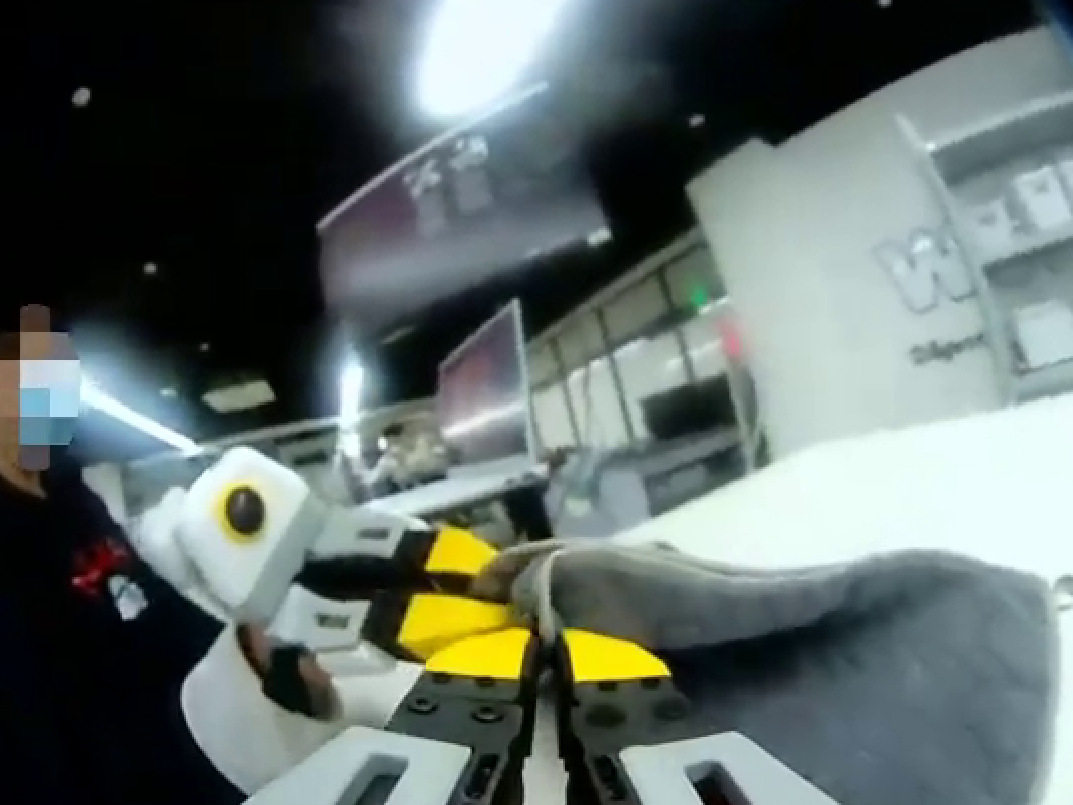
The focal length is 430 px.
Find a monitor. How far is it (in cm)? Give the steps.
Pixel: (481, 399)
Edge pixels: (476, 333), (490, 460)
Apparent size = √((490 - 476)² + (460 - 333)²) = 128 px
Actual size ≈ 21.9 cm
Depth = focal length · actual size / apparent size = 430 · 21.9 / 128 = 73.6 cm
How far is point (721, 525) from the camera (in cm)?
52.8
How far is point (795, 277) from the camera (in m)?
2.21
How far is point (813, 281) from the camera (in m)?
2.13
